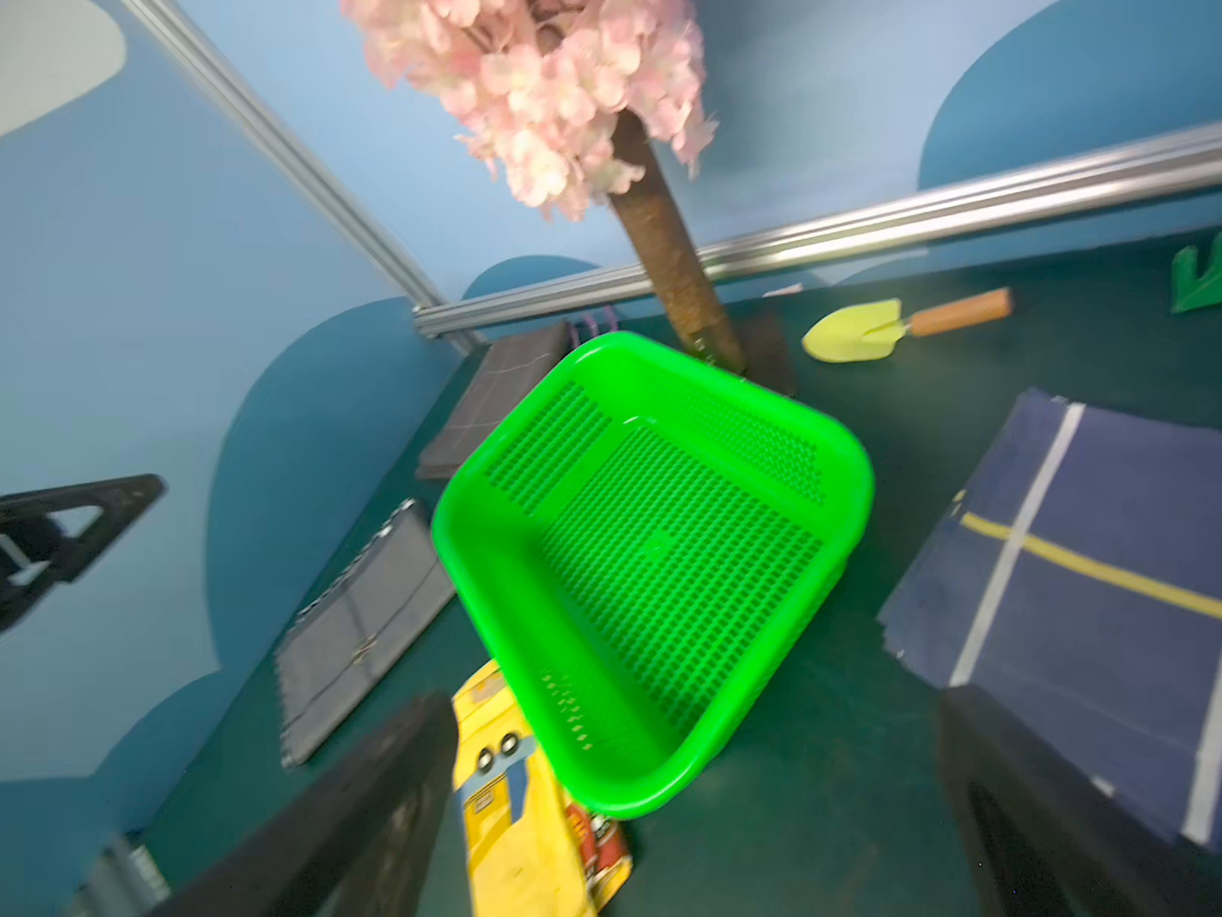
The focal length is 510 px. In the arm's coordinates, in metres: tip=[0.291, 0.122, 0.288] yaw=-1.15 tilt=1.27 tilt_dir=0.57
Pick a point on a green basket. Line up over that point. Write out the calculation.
Green basket: at (649, 520)
Where the gripper would land: (902, 901)
Gap right in the image ≈ -0.164 m
Gap up in the image ≈ 0.278 m
Image right, in the arm's axes = (cos(yaw), sin(yaw)) = (cos(-1.15), sin(-1.15)) = (0.408, -0.913)
Image up, in the arm's axes = (-sin(yaw), cos(yaw)) = (0.913, 0.408)
Move = gap right × image right + gap up × image up = -0.164 × (0.408, -0.913) + 0.278 × (0.913, 0.408) = (0.187, 0.263) m
Goal = tip + move = (0.291, 0.122) + (0.187, 0.263) = (0.478, 0.385) m
Distance to move = √(0.187² + 0.263²) = 0.323 m
Lined up to begin with (within 0.02 m)? 0.323 ≥ 0.02, so no
